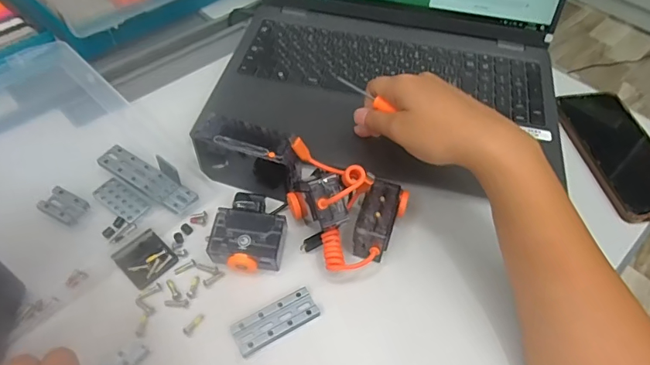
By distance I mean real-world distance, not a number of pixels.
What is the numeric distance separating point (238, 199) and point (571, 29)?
5.658 ft

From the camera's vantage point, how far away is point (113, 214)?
1.260 feet

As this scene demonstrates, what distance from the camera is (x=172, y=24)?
57.4 cm

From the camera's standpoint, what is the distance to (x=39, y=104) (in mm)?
467

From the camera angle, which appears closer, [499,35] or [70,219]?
[70,219]

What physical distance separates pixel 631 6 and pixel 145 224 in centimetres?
212.0

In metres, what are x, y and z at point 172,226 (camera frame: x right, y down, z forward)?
(-0.129, 0.038, 0.384)

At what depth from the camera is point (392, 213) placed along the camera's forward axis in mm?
367

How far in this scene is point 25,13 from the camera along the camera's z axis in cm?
50.8

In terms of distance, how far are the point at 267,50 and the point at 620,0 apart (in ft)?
6.30

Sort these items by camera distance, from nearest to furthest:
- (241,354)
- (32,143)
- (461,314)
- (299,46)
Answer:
(241,354) < (461,314) < (32,143) < (299,46)

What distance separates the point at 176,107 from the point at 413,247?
27.6cm

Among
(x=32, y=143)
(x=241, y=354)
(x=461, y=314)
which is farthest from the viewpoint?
(x=32, y=143)

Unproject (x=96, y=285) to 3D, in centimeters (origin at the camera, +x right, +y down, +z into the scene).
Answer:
(-17.6, 8.0, 34.9)

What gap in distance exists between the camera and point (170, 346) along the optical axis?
32.6 cm

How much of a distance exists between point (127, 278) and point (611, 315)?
13.49 inches

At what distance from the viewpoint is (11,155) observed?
0.44 m

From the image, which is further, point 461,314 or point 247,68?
point 247,68

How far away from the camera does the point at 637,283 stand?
3.484ft

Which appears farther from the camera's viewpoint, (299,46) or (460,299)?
(299,46)

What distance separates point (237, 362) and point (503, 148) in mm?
236

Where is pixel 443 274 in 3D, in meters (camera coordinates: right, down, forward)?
(0.098, 0.075, 0.373)

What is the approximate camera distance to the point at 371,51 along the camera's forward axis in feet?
1.72
